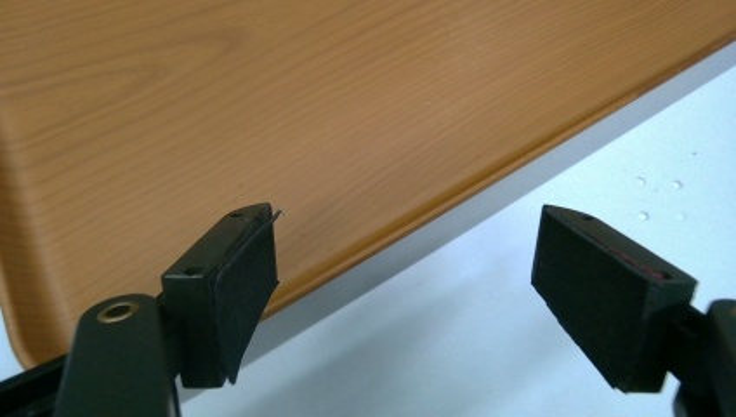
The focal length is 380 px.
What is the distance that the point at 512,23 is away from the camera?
181mm

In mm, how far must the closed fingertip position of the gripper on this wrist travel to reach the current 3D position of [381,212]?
32

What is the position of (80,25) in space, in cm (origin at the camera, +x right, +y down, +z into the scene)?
(-13.4, -8.5, 17.4)

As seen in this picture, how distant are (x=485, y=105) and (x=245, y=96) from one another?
0.104 m

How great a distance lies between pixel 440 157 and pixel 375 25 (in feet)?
0.246

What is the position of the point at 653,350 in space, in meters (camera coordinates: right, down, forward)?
(0.051, 0.025, 0.067)

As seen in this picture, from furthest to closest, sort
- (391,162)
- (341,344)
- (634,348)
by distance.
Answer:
(391,162) → (341,344) → (634,348)

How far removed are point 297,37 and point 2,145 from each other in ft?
0.422

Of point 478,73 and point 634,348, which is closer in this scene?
point 634,348

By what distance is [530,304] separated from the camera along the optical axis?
0.445ft

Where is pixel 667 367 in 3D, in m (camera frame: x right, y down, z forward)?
(0.054, 0.028, 0.067)

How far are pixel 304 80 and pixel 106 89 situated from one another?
85 millimetres

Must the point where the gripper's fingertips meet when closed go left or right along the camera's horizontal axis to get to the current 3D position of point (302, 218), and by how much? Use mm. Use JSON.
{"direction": "left", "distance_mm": 34}

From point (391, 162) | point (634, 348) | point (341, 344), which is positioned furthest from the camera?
point (391, 162)

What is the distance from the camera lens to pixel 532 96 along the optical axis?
166 millimetres

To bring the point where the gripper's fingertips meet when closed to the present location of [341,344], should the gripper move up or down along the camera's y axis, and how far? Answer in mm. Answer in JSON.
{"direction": "down", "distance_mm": 39}

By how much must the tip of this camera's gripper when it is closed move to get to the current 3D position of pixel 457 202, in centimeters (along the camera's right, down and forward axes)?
(2.3, -1.0, 2.3)

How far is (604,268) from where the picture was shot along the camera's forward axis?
0.074m

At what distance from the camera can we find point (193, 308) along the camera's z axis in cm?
6.6

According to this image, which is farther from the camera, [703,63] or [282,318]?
[703,63]

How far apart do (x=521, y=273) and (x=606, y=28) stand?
5.24 inches

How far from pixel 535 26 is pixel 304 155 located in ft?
0.421

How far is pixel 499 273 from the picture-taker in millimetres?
139

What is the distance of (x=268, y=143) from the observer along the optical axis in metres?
0.154

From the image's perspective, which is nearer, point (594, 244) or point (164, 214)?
point (594, 244)

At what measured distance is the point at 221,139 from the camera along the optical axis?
6.07 inches

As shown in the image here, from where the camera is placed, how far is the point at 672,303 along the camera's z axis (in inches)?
2.53
